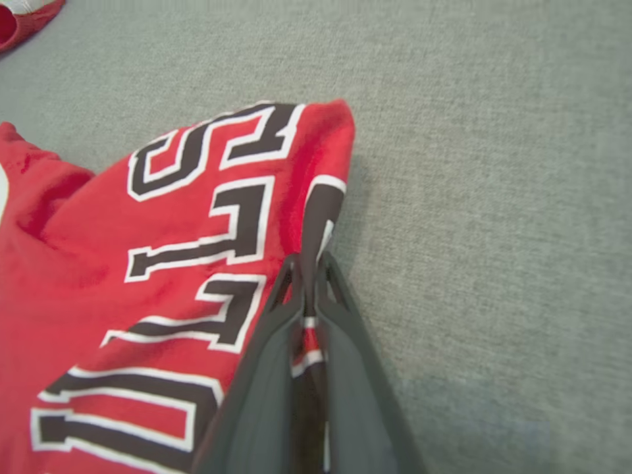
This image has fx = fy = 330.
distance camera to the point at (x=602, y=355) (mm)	90
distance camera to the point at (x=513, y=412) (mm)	91
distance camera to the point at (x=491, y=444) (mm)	90
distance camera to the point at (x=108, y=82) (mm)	208
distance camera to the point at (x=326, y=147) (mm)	109
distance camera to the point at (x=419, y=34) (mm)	153
